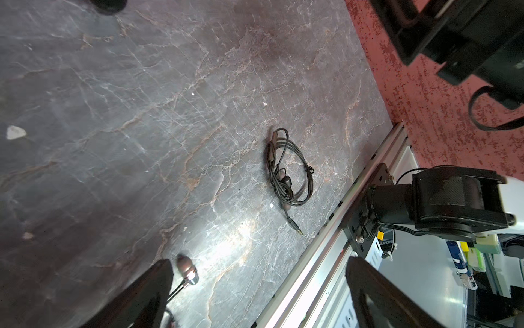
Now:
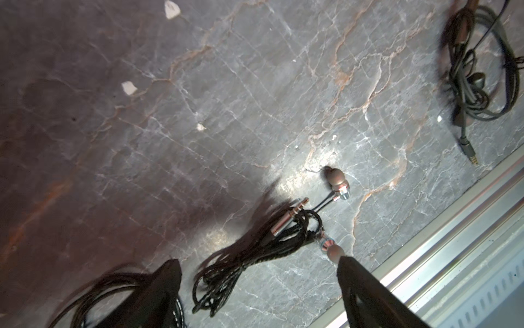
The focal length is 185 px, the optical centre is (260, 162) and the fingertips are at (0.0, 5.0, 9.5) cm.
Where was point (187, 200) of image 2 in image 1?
out of view
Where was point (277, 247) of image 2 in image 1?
out of view
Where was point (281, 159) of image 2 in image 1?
[129, 255]
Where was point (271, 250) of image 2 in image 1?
out of view
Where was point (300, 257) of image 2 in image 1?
out of view
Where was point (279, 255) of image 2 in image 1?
out of view
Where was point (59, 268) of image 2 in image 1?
out of view
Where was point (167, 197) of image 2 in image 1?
out of view
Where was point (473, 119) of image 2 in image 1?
[290, 205]
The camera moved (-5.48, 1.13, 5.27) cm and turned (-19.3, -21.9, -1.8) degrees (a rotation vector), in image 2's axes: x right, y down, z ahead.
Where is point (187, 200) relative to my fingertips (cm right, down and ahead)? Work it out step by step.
In image 1: out of view, so can't triangulate
Depth by eye ≈ 12.1 cm
Right of the camera ≈ -4.8 cm
Down from the camera ≈ 2.3 cm
From the fingertips = (right, down, depth) - fingertips = (-4.8, 2.3, 12.1) - (0.0, 5.0, 9.5) = (-4.8, -2.7, 2.6) cm
Is that point where the fingertips would close? no
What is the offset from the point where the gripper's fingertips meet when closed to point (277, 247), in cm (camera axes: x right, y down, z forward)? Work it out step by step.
In image 1: out of view, so can't triangulate
Depth by eye ≈ 13.3 cm
Right of the camera ≈ 1.3 cm
Down from the camera ≈ 5.8 cm
From the fingertips = (right, down, depth) - fingertips = (1.3, 5.8, 13.3) - (0.0, 5.0, 9.5) = (1.3, 0.8, 3.8) cm
Is that point where the fingertips would close? no
